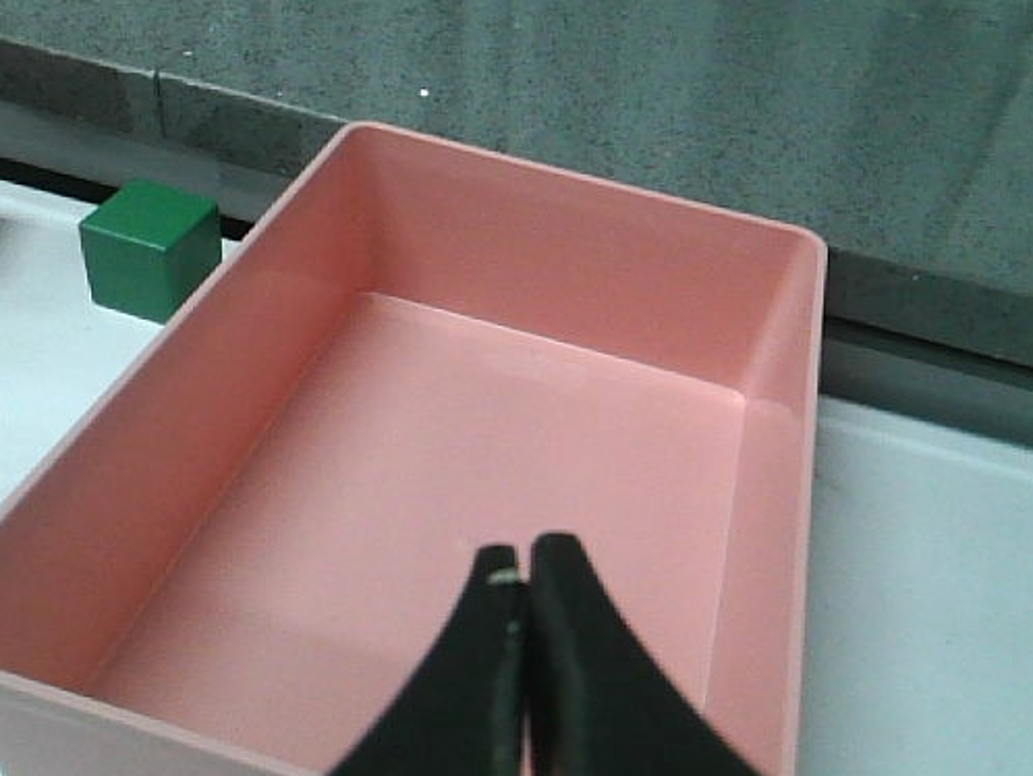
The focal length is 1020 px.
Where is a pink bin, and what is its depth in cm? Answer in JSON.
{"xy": [463, 347], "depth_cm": 53.4}
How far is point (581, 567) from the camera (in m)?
0.105
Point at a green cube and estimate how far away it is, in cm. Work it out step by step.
Pixel: (150, 243)
Edges: (129, 311), (166, 188)
Apparent span = sqrt((166 - 129)**2 + (311 - 188)**2) = 128 px
Physical span ~ 6.6 cm
Depth = focal length * physical span / apparent span = 1020 * 6.6 / 128 = 52.6 cm
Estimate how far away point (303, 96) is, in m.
0.535
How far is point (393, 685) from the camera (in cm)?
38.0
